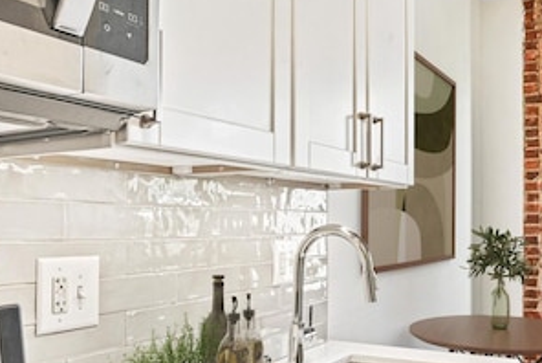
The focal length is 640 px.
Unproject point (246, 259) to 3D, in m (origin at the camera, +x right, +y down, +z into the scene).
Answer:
(-0.06, 0.19, 1.59)

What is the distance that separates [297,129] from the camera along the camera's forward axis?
1269 millimetres

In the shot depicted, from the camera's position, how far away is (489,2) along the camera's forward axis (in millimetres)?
4260

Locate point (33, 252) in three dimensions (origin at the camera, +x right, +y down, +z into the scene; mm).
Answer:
(-384, 118, 1087)

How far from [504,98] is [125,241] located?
3494mm

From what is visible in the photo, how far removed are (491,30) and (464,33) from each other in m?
0.51

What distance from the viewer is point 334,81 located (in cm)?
143

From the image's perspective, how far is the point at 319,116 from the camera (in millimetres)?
1356

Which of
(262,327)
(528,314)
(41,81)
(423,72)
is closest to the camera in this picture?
(41,81)

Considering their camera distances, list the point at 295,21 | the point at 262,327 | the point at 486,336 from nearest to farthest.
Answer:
the point at 295,21
the point at 262,327
the point at 486,336

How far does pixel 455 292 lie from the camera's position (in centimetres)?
362

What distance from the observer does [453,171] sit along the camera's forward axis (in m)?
3.54

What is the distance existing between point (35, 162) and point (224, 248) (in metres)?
0.54

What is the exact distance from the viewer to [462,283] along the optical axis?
3.78 m

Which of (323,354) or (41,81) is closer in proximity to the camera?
(41,81)

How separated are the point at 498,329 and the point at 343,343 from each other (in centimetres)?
106

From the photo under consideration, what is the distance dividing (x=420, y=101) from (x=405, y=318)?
102 centimetres

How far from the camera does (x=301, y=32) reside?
4.26 ft

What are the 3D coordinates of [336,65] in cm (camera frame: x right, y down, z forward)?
(15, -26, 144)

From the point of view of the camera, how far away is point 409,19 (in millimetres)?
1883

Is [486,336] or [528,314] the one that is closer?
[486,336]

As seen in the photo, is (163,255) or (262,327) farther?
(262,327)

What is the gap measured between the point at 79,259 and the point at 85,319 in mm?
109
